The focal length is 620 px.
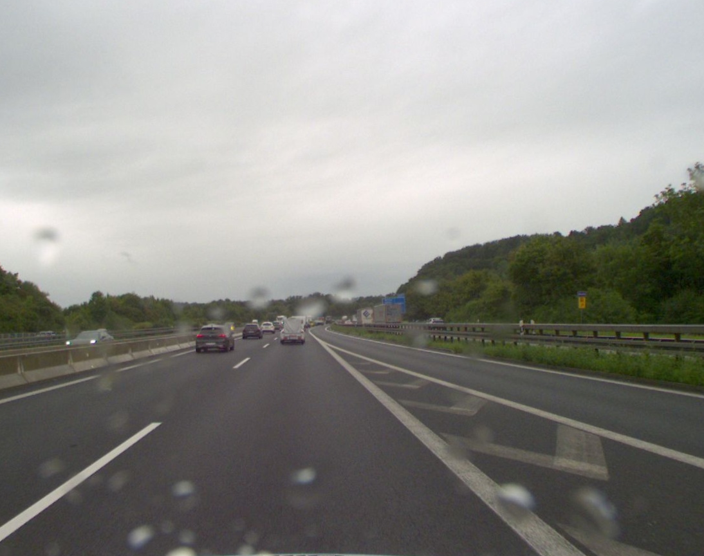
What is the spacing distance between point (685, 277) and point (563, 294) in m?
25.2

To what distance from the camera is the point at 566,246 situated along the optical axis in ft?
201

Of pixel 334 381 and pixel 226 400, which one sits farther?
pixel 334 381

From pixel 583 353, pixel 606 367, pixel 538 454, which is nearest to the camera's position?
pixel 538 454

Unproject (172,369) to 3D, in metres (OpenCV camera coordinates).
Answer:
(-6.21, 3.10, 20.58)

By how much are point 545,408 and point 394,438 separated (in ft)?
12.8

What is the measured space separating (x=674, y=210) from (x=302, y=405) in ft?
228

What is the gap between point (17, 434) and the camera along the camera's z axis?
27.2ft

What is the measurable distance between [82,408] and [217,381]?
5057mm

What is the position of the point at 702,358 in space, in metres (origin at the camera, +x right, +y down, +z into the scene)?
(7.38, 1.75, 14.22)

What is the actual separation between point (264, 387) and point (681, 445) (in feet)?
30.1

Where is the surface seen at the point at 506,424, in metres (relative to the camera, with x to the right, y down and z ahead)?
(2.16, 2.10, 9.14)

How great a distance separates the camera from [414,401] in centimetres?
1176

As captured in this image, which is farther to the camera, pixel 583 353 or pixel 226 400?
pixel 583 353

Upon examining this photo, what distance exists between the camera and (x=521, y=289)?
2759 inches

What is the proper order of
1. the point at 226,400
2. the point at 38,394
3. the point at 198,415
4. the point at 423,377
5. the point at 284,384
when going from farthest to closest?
the point at 423,377, the point at 284,384, the point at 38,394, the point at 226,400, the point at 198,415

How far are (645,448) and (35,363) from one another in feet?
48.8

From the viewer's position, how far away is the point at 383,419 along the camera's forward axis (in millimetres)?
9669

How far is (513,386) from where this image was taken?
14522mm

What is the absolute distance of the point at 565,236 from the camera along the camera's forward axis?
68381mm

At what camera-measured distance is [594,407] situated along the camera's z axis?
11.0 m

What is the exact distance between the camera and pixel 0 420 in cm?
939

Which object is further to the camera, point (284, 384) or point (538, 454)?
point (284, 384)
